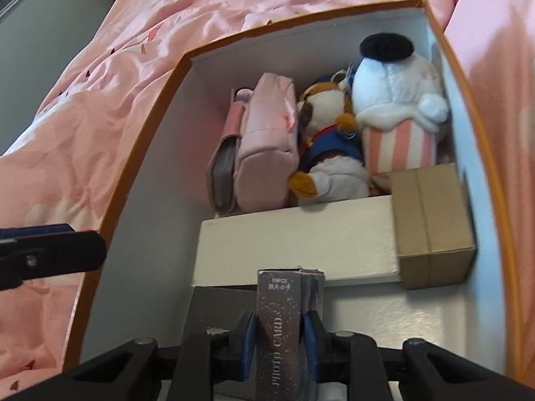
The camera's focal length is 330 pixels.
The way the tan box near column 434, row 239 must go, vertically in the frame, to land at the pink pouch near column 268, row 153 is up.
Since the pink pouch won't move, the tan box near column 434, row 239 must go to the left in the image to meet it.
